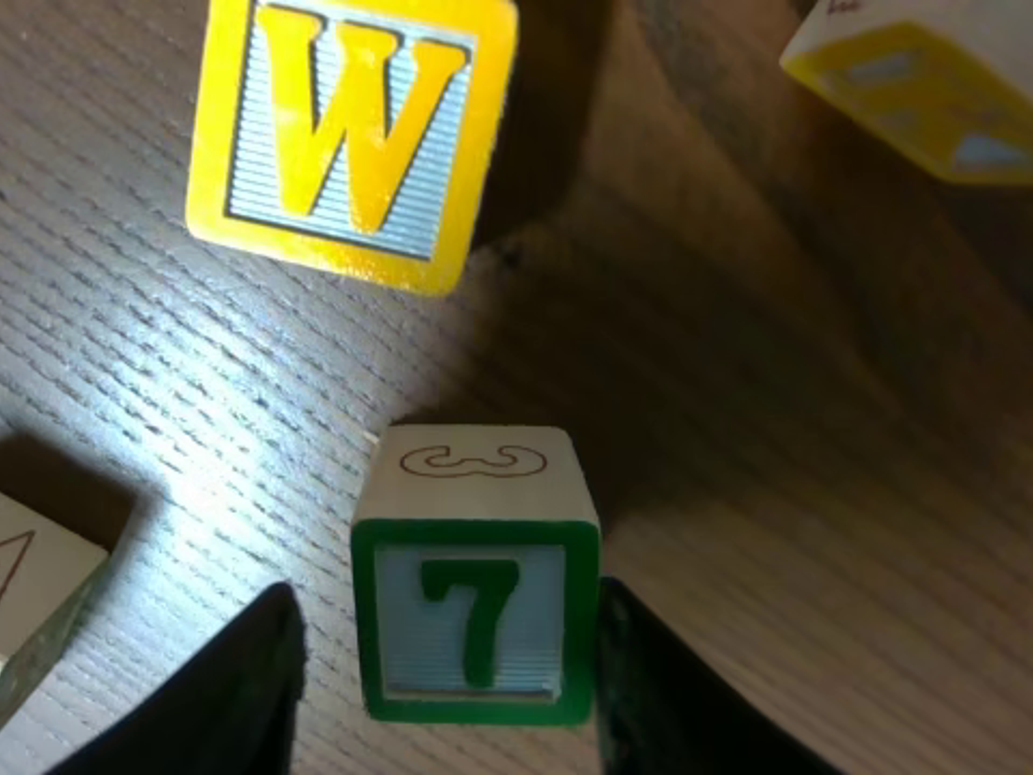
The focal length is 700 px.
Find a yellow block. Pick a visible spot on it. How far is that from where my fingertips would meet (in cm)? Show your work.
Where the fingertips would meet: pixel (431, 641), depth ≈ 9.5 cm
Yellow block: pixel (349, 87), depth ≈ 6.8 cm
Ahead = object depth − fingertip depth = 6.8 − 9.5 = -2.7 cm
Right of the fingertips ≈ -0.8 cm
Down from the fingertips ≈ -6.4 cm
Total distance = √(ahead² + right² + down²) = √((-2.7)² + (-0.8)² + (-6.4)²) = 7.0 cm
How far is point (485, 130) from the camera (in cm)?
6.9
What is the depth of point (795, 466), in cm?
10.8
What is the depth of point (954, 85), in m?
0.069
